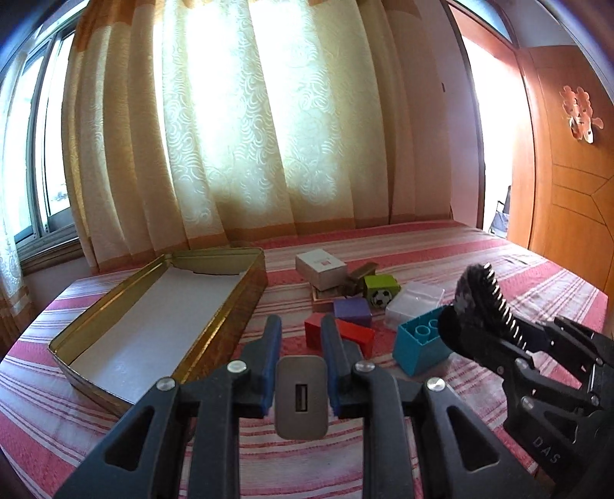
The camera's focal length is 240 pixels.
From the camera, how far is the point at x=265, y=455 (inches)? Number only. 4.6
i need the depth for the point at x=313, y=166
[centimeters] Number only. 50.0
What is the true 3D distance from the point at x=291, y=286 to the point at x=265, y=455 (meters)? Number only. 0.243
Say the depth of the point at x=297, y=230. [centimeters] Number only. 56.4
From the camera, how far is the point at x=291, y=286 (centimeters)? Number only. 34.1
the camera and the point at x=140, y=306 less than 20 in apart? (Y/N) Y.
